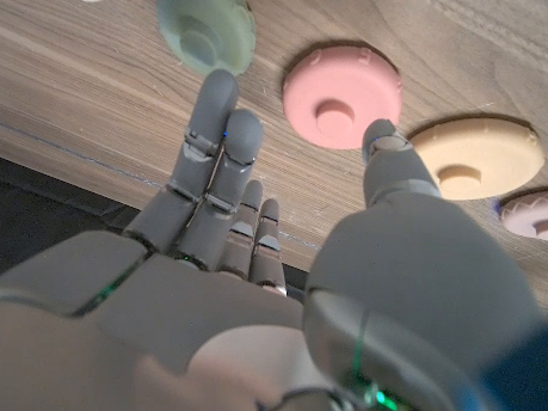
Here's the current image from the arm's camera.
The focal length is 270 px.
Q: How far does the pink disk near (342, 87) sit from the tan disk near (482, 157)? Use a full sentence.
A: From the tan disk near (482, 157) to the pink disk near (342, 87) it is 115 mm.
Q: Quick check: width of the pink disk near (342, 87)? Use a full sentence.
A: Width-wise, the pink disk near (342, 87) comes in at 76 mm.
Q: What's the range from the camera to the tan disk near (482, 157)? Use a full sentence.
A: Measured from the camera, the tan disk near (482, 157) is 191 mm away.
